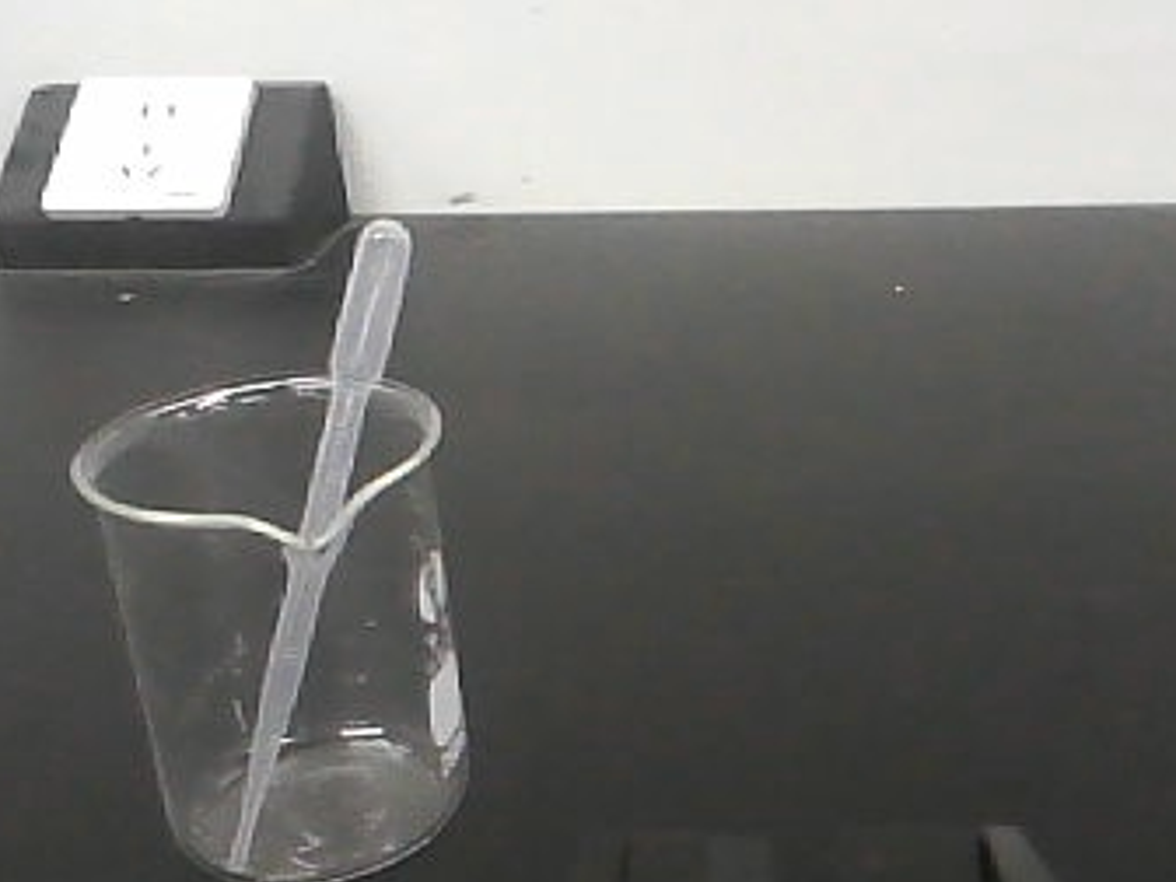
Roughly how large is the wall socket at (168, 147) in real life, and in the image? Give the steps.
Real size ~ 8.7 cm
Edge pixels: (61, 147), (243, 147)
Apparent size = 243 - 61 = 182 px
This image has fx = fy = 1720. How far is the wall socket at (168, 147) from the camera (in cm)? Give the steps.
Distance from the camera = focal length * real size / apparent size = 1720 * 8.7 / 182 = 82.2 cm
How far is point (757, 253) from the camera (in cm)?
82.2
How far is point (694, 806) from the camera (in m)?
0.418
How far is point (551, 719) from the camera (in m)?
0.454
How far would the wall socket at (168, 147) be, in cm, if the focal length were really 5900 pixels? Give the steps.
Distance from the camera = focal length * real size / apparent size = 5900 * 8.7 / 182 = 282.0 cm
